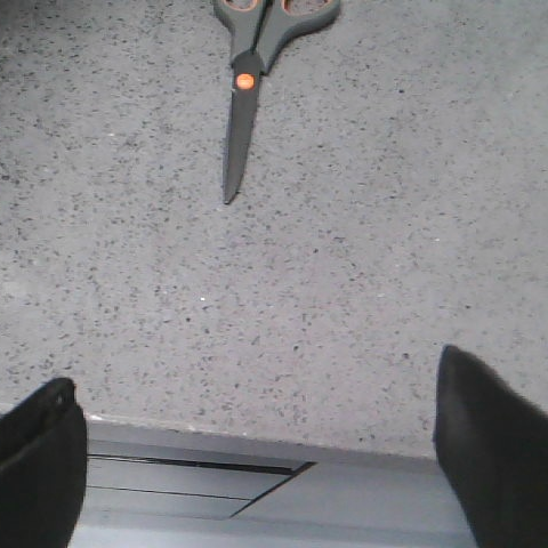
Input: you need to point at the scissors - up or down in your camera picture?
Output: Shift up.
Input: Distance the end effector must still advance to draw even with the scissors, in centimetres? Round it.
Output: I'd say 28 centimetres.
